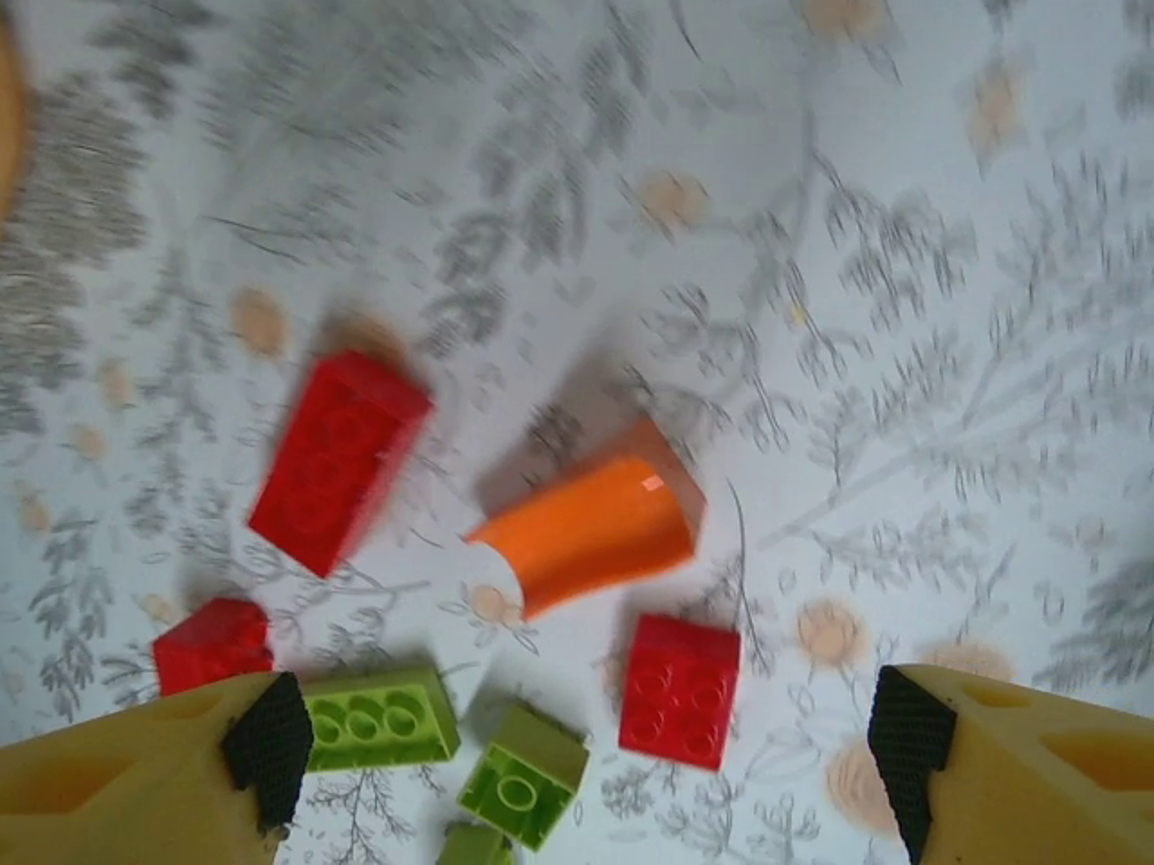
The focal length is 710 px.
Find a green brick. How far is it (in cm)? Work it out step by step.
Location: (386, 719)
Edges: (376, 674), (385, 766)
Size in the image = sqrt((385 - 376)**2 + (766 - 674)**2) = 92 px
Actual size ~ 3.4 cm
Depth = focal length * actual size / size in the image = 710 * 3.4 / 92 = 26.2 cm
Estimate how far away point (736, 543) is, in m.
0.207
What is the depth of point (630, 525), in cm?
18.8
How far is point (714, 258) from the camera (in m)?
0.186
